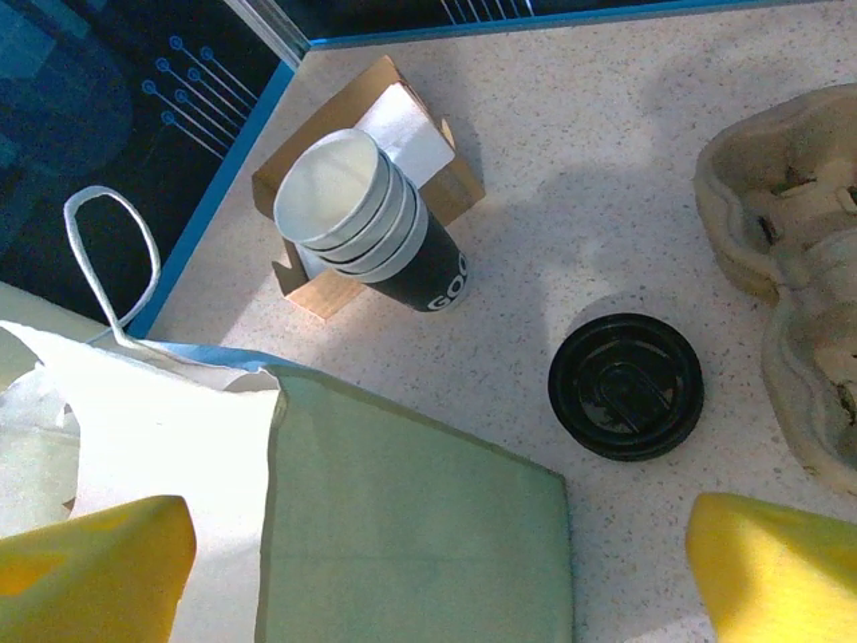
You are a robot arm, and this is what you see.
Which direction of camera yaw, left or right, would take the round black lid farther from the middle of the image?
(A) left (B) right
(A)
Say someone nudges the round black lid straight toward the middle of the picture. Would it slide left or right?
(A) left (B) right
(A)
